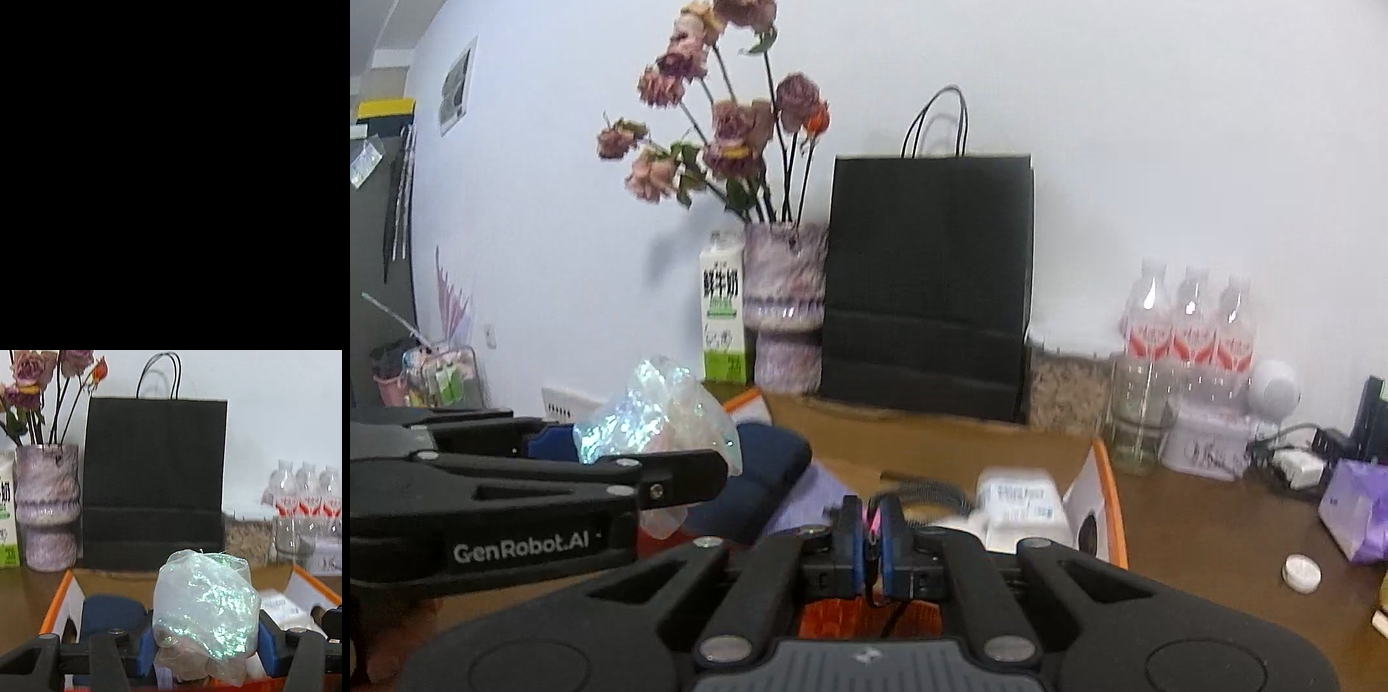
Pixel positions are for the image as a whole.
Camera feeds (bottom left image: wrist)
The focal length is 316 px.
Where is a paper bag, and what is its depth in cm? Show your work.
Pixel: (154, 476)
Edge pixels: (83, 481), (222, 486)
Apparent size = √((222 - 83)² + (486 - 481)²) = 139 px
Actual size ≈ 25.0 cm
Distance from the camera = focal length · actual size / apparent size = 316 · 25.0 / 139 = 56.8 cm
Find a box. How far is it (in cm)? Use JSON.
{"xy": [55, 615], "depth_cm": 28.8}
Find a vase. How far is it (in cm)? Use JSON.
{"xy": [47, 505], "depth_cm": 50.7}
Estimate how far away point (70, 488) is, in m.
0.53
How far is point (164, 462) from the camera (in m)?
0.54
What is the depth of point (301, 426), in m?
0.67
